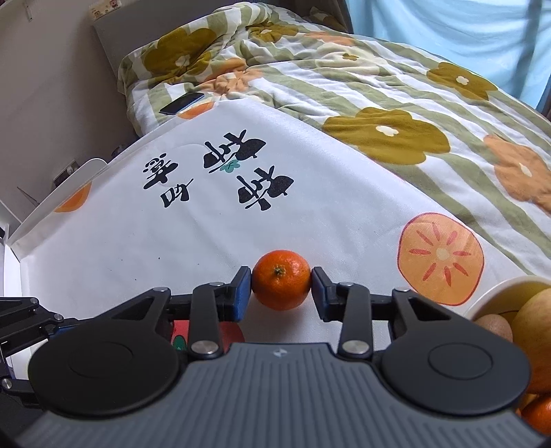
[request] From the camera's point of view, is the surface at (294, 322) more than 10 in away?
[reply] No.
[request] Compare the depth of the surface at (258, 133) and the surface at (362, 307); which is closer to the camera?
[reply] The surface at (362, 307).
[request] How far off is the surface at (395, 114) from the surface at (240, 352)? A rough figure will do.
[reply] Approx. 27 in.
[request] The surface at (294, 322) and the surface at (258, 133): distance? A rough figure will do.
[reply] Approx. 8 in.
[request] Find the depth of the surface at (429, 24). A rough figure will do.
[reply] Approx. 35 in.
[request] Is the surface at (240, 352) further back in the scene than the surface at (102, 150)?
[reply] No.
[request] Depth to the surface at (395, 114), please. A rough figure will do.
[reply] Approx. 23 in.
